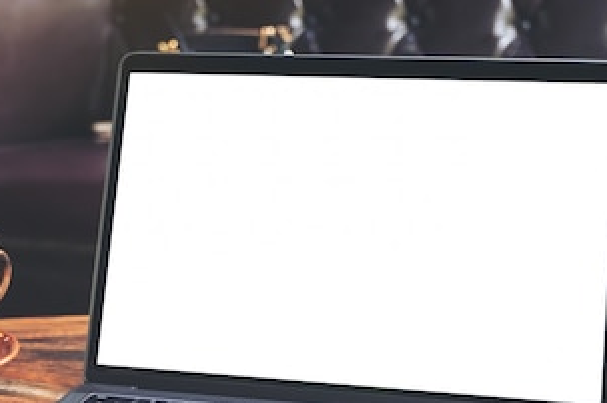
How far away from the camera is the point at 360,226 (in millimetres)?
862

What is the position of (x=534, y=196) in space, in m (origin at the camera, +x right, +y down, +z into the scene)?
(0.15, 0.00, 0.84)

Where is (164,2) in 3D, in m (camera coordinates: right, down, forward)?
(-0.23, -0.32, 2.07)

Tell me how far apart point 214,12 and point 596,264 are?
133cm

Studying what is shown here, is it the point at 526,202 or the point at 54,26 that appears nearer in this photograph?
the point at 526,202

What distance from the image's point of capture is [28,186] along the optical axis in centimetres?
162

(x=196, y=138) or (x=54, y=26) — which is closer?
(x=196, y=138)

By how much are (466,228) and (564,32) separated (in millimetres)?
1142

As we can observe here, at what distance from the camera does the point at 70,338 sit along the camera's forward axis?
3.28ft

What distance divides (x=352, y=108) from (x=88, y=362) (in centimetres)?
25

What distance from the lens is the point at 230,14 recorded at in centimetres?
205

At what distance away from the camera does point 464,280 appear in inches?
33.0

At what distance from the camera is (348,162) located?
87cm

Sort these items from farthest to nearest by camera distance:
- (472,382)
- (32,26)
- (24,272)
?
1. (32,26)
2. (24,272)
3. (472,382)

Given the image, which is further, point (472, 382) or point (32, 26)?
point (32, 26)

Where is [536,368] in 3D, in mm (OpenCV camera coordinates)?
(145, 104, 806)

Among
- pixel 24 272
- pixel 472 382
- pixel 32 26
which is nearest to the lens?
pixel 472 382

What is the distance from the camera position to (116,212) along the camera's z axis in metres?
0.90

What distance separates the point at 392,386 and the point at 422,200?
5.0 inches

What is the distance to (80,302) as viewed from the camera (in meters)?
1.55

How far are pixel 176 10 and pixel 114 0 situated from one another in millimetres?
118

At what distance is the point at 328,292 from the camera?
0.85 metres

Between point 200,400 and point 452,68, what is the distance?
28 centimetres
